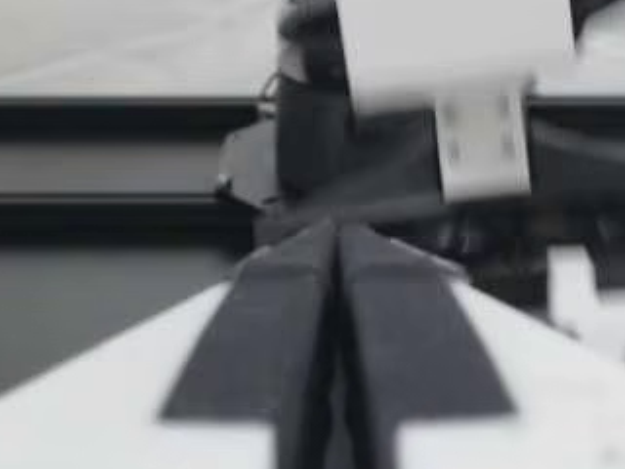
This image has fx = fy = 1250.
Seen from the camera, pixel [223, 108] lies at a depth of 918 mm.
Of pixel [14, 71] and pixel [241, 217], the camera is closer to pixel [241, 217].
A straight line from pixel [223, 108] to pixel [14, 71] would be 197 mm long.
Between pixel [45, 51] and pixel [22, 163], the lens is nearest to pixel [22, 163].
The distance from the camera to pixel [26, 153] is 884 mm.
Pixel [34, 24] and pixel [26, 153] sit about 154 mm from each other.
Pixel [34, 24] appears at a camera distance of 991 mm.
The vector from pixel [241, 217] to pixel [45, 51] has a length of 318 mm.
